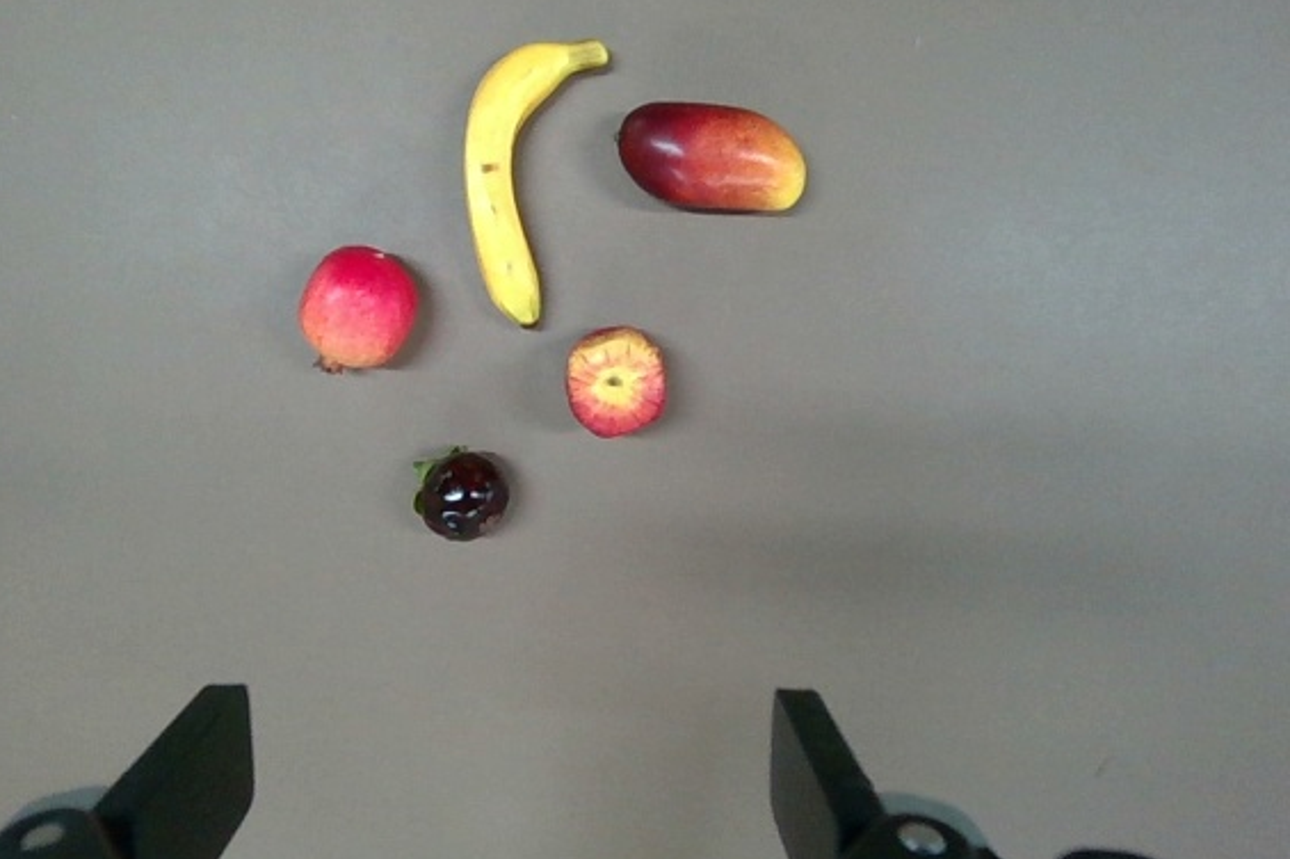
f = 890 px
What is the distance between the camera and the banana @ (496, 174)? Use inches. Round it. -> 23in
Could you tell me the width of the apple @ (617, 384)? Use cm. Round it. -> 6cm
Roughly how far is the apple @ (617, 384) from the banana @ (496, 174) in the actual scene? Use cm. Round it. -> 16cm
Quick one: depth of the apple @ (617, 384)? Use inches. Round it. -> 22in
